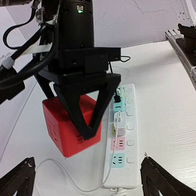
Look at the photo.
Tell me the distance between the camera and the strip near 123,163. No need to be exact. Answer in a sentence.
Answer: The range from the camera to the strip near 123,163 is 28 cm.
Tell me the distance between the camera and the red cube near 69,128. No need to be exact. Answer in a sentence.
Answer: The range from the camera to the red cube near 69,128 is 15 cm.
The red cube near 69,128 — left of the gripper or not? Reply YES or NO.
Answer: YES.
Is the tool tip left of the strip near 123,163? Reply YES or NO.
Answer: YES.
